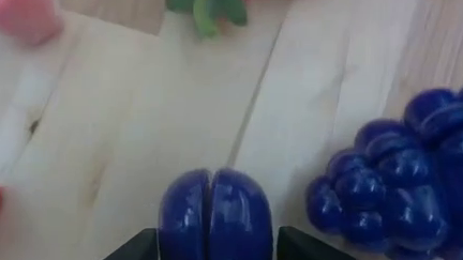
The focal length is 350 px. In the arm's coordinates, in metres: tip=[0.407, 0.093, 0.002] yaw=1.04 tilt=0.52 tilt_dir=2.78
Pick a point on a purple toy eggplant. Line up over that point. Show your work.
Purple toy eggplant: pixel (214, 253)
Where the gripper would land: (219, 239)
Offset right in the picture: about -0.001 m
Offset up in the picture: about -0.004 m
Picture right, in the arm's axes = (cos(yaw), sin(yaw)) = (cos(1.04), sin(1.04)) = (0.506, 0.862)
Picture up, in the arm's axes = (-sin(yaw), cos(yaw)) = (-0.862, 0.506)
Move = offset right * picture right + offset up * picture up = -0.001 * (0.506, 0.862) + (-0.004) * (-0.862, 0.506) = (0.003, -0.003) m
Goal = tip + move = (0.407, 0.093) + (0.003, -0.003) = (0.410, 0.090) m
Length of the move = sqrt(0.003^2 + (-0.003)^2) = 0.004 m
Already lined up (within 0.02 m)? 0.004 < 0.02, so yes
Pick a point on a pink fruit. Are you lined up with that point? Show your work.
Pink fruit: pixel (13, 11)
Where the gripper would land: (219, 239)
Offset right in the picture: about -0.069 m
Offset up in the picture: about 0.076 m
Picture right, in the arm's axes = (cos(yaw), sin(yaw)) = (cos(1.04), sin(1.04)) = (0.506, 0.862)
Picture up, in the arm's axes = (-sin(yaw), cos(yaw)) = (-0.862, 0.506)
Move = offset right * picture right + offset up * picture up = -0.069 * (0.506, 0.862) + 0.076 * (-0.862, 0.506) = (-0.100, -0.021) m
Goal = tip + move = (0.407, 0.093) + (-0.100, -0.021) = (0.307, 0.072) m
Length of the move = sqrt((-0.100)^2 + (-0.021)^2) = 0.102 m
Lined up (within 0.02 m)? 0.102 >= 0.02, so no
